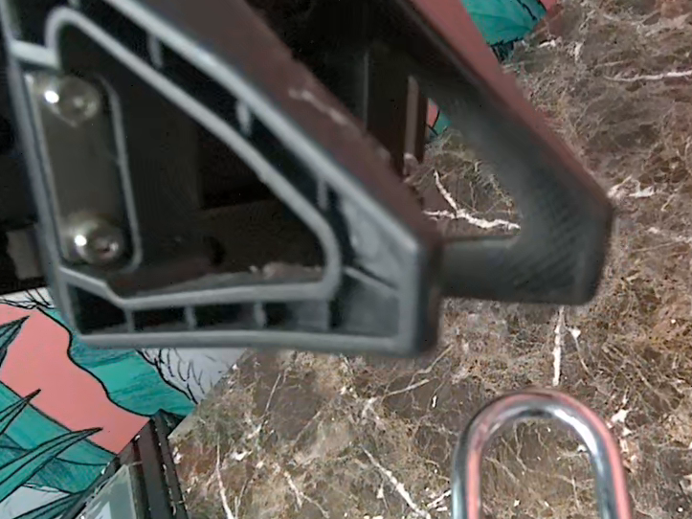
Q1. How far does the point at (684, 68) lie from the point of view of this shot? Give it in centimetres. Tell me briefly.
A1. Approximately 53.7 cm.

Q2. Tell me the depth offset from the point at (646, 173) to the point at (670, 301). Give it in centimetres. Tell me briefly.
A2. Looks like -8.6 cm.

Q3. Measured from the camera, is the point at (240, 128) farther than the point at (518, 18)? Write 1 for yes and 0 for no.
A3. 0

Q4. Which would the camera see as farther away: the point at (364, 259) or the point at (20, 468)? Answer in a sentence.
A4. I'd go with the point at (20, 468).

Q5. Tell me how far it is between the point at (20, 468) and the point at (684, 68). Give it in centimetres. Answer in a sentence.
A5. They're about 79.2 cm apart.

